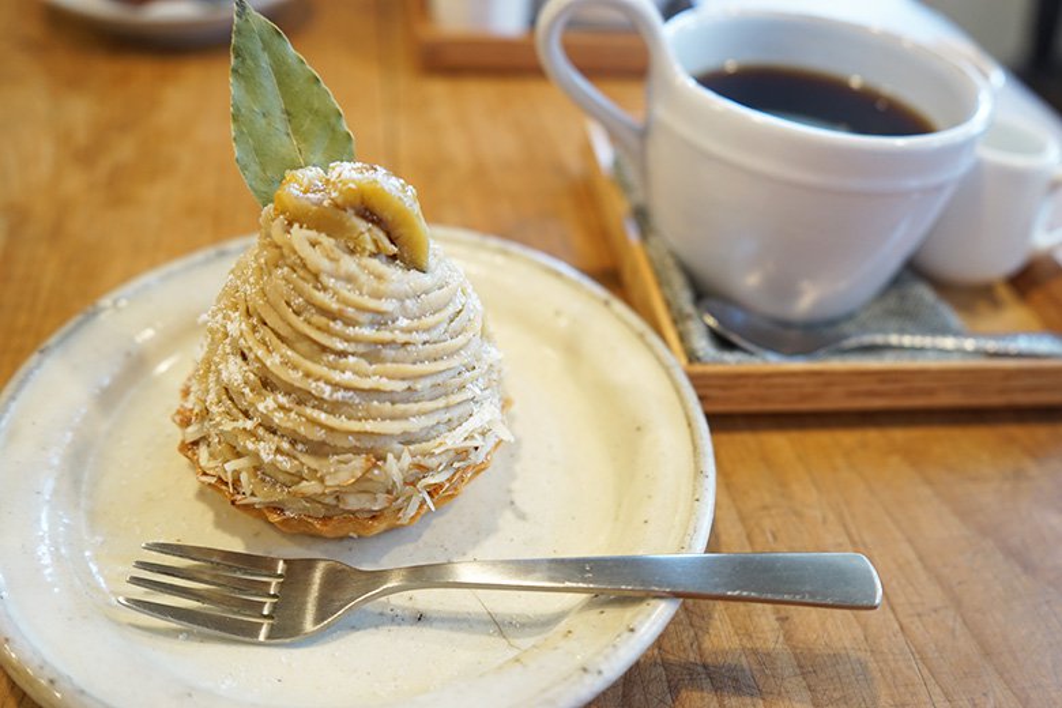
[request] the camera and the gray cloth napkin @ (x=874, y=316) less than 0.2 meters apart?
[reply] No.
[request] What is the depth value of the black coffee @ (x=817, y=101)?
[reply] Approximately 0.331 meters.
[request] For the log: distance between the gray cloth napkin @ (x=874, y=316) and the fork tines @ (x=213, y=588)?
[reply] Approximately 0.197 meters.
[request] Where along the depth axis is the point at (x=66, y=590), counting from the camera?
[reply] Approximately 0.227 meters.
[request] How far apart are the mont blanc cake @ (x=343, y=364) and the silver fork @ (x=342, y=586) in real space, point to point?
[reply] Approximately 0.044 meters.
